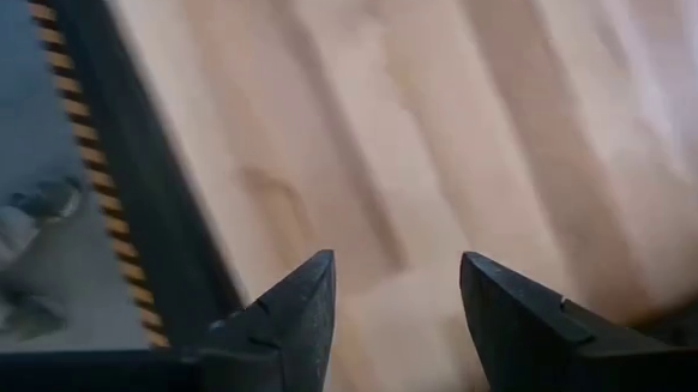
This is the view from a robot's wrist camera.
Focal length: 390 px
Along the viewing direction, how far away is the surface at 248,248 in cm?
22.6
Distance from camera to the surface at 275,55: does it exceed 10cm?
yes
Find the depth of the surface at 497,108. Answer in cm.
22.7
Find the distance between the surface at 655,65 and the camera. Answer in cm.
22.9
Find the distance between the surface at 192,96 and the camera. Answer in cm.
22.4
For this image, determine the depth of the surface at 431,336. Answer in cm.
22.9
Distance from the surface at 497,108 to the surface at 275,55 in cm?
13.3
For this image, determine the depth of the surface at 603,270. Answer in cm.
23.0
